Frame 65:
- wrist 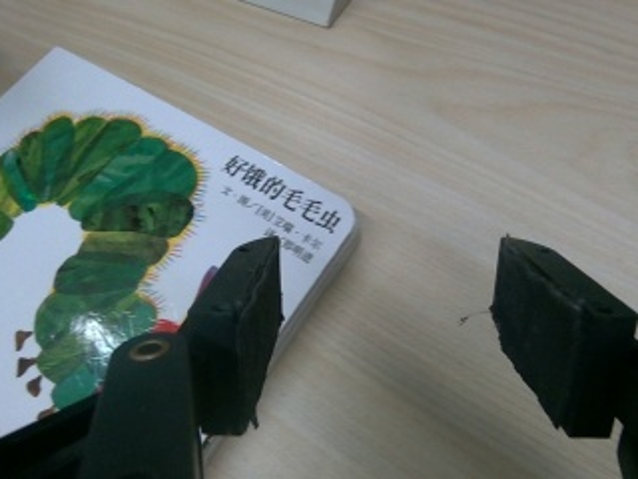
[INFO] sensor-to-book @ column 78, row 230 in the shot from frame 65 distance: 0.173 metres
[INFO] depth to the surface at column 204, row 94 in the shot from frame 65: 0.209 metres
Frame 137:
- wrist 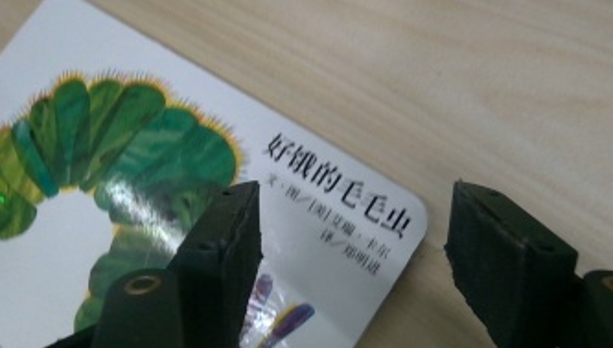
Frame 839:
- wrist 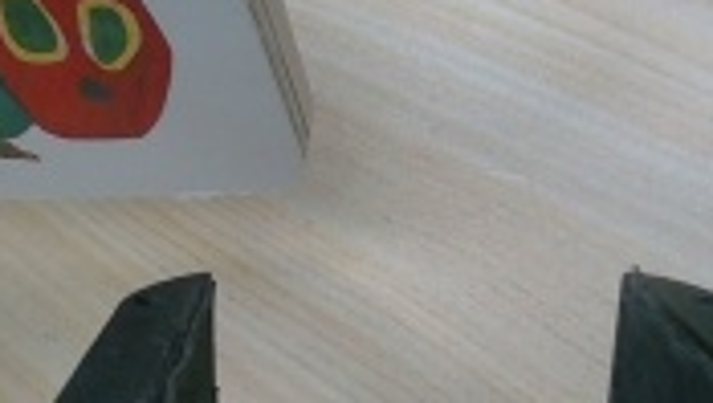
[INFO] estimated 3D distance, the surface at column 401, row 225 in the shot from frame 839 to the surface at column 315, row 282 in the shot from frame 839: 0.020 metres
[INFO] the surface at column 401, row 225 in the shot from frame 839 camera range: 0.171 metres
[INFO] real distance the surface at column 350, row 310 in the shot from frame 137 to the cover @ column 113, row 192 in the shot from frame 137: 0.106 metres
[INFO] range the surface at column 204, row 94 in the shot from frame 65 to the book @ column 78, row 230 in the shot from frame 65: 0.083 metres
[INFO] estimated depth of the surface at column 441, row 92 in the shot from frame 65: 0.182 metres
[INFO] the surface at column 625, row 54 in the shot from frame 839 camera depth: 0.173 metres
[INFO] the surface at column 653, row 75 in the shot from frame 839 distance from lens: 0.170 metres
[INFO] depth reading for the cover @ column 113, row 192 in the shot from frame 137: 0.164 metres
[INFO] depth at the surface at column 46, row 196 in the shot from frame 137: 0.172 metres
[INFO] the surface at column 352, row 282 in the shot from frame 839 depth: 0.168 metres
